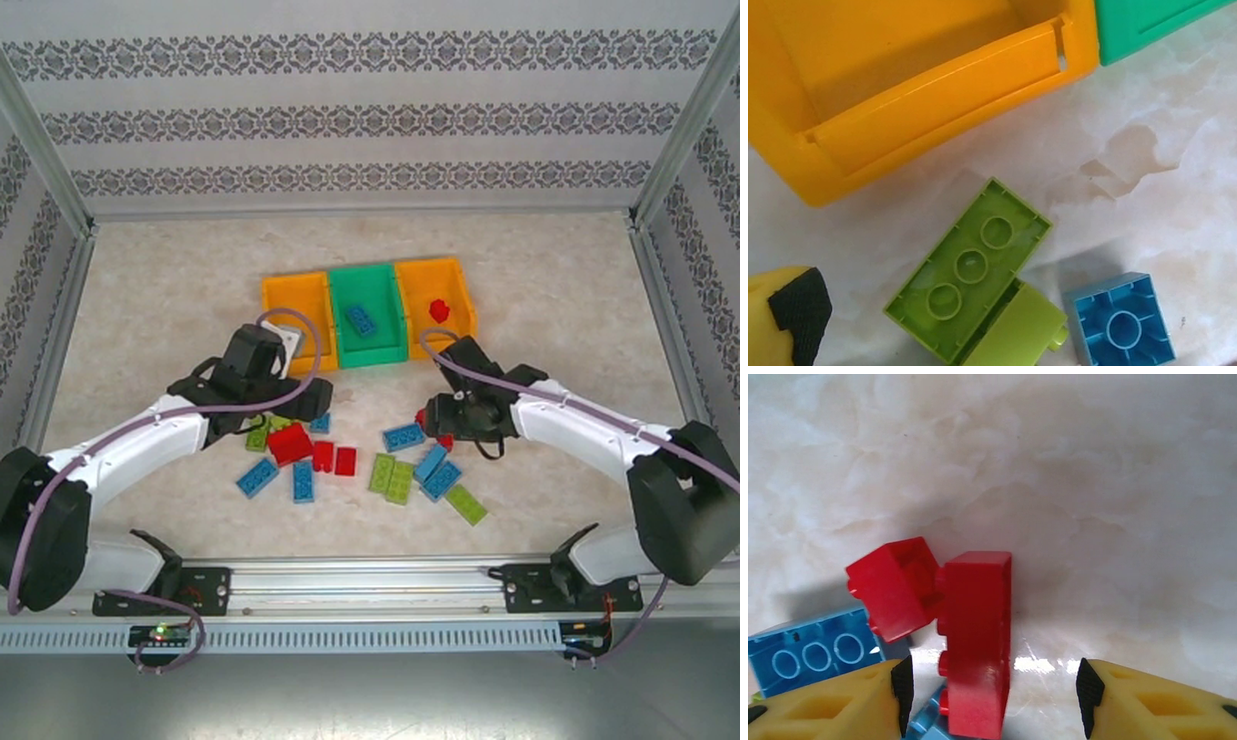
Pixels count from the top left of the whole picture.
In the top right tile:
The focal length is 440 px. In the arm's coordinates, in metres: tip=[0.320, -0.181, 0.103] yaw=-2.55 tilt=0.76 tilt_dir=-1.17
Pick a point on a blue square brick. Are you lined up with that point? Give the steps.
Blue square brick: at (1120, 328)
Where the gripper would land if lowered straight down: (1001, 278)
Gap right in the image ~ 0.045 m
Gap up in the image ~ -0.018 m
Image right, in the arm's axes = (cos(yaw), sin(yaw)) = (cos(-2.55), sin(-2.55)) = (-0.830, -0.558)
Image up, in the arm's axes = (-sin(yaw), cos(yaw)) = (0.558, -0.830)
Move = gap right * image right + gap up * image up = 0.045 * (-0.830, -0.558) + (-0.018) * (0.558, -0.830) = (-0.047, -0.010) m
Goal = tip + move = (0.320, -0.181) + (-0.047, -0.010) = (0.273, -0.191) m
Length of the move = sqrt((-0.047)**2 + (-0.010)**2) = 0.048 m
Lined up (within 0.02 m)? 0.048 >= 0.02, so no
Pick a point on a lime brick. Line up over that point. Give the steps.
Lime brick: at (971, 268)
Where the gripper would land if lowered straight down: (1001, 278)
Gap right in the image ~ -0.011 m
Gap up in the image ~ 0.004 m
Image right, in the arm's axes = (cos(yaw), sin(yaw)) = (cos(-2.55), sin(-2.55)) = (-0.830, -0.558)
Image up, in the arm's axes = (-sin(yaw), cos(yaw)) = (0.558, -0.830)
Move = gap right * image right + gap up * image up = -0.011 * (-0.830, -0.558) + 0.004 * (0.558, -0.830) = (0.011, 0.003) m
Goal = tip + move = (0.320, -0.181) + (0.011, 0.003) = (0.331, -0.178) m
Length of the move = sqrt(0.011**2 + 0.003**2) = 0.011 m
Lined up already (within 0.02 m)? 0.011 < 0.02, so yes
